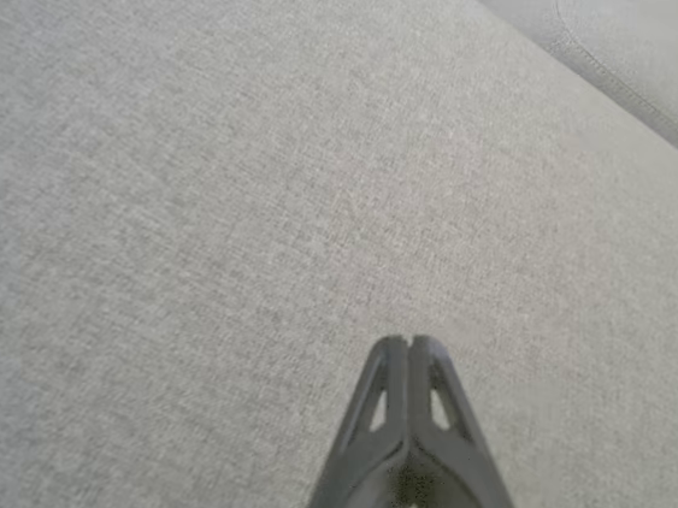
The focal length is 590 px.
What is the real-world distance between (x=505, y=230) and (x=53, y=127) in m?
0.16

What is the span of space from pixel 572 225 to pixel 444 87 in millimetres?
89

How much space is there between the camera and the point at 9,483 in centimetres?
12.4

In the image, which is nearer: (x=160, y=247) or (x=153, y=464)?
(x=153, y=464)

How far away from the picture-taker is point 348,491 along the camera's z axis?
0.226 ft

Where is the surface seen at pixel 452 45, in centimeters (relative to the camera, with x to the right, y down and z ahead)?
(6.1, -11.1, 31.7)

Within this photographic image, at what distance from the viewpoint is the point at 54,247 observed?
0.506 ft

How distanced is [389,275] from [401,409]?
11.2cm

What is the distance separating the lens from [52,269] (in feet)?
0.49

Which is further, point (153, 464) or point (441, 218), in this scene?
point (441, 218)

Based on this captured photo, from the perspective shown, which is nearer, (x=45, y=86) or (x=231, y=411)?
(x=231, y=411)

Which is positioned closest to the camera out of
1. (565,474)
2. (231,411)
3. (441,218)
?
(231,411)

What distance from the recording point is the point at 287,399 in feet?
0.51

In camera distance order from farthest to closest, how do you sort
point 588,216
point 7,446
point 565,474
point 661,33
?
point 661,33 → point 588,216 → point 565,474 → point 7,446

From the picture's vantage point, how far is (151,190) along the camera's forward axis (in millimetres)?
174

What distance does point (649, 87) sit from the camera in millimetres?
612

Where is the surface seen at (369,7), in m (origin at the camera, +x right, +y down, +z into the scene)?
(0.015, -0.121, 0.299)

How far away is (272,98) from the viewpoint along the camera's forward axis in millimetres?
220

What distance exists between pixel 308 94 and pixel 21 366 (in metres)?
0.14

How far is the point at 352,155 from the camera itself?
218mm

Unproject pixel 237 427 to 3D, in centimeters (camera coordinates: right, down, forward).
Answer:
(-2.5, 4.3, 14.6)
